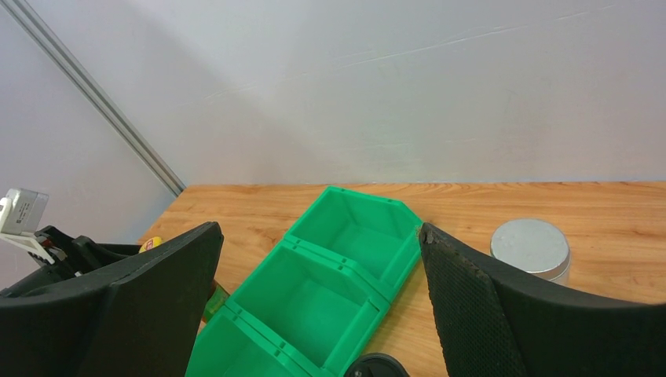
Is the silver-lidded jar further left than the gripper is? Format: JSON

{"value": false}

Project the fingertip-to-silver-lidded jar vector onto the approach axis: how long is it? Report lengths in centimeters. Format: JSON

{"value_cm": 6.2}

